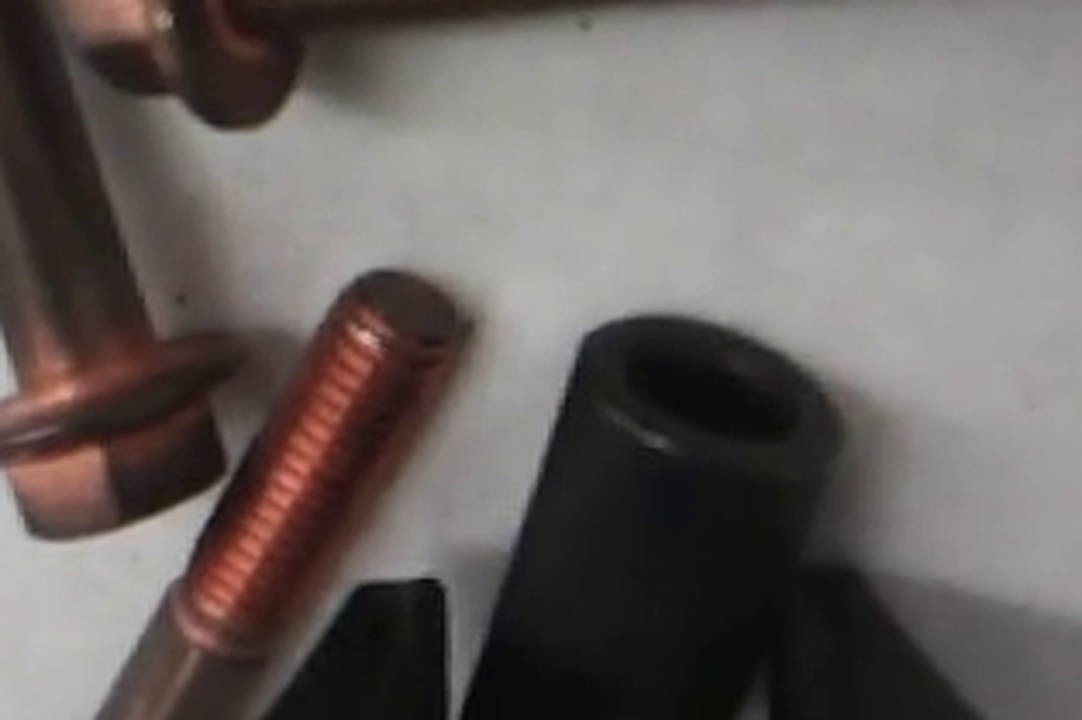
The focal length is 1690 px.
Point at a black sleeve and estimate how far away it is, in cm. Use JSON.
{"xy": [646, 577], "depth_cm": 10.2}
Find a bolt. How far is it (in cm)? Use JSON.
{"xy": [263, 542], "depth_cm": 11.5}
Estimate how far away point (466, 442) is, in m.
0.123
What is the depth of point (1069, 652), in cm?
11.5
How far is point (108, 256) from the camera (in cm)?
11.3
